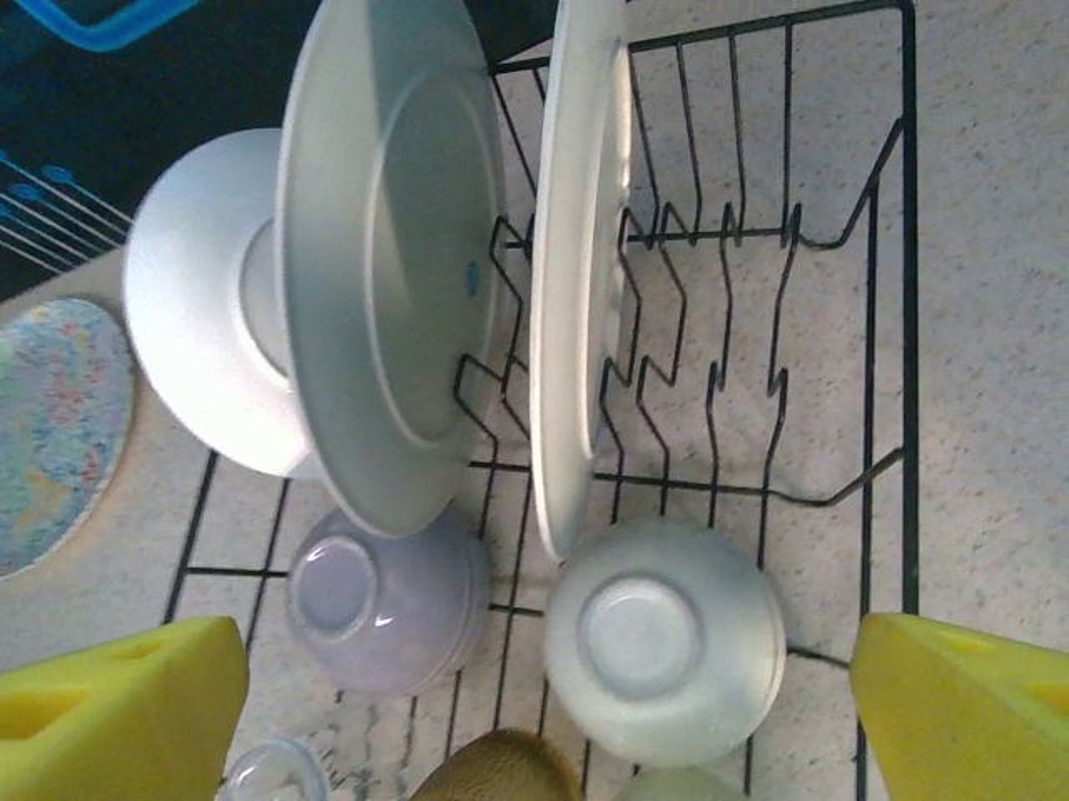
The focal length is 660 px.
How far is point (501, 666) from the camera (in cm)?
36.2
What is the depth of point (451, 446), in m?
0.338
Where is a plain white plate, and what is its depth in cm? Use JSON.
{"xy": [197, 279], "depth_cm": 31.7}
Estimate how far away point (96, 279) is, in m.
0.612
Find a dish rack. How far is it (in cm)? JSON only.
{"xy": [719, 241], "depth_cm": 40.3}
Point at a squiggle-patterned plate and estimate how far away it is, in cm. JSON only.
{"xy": [64, 354], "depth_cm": 58.8}
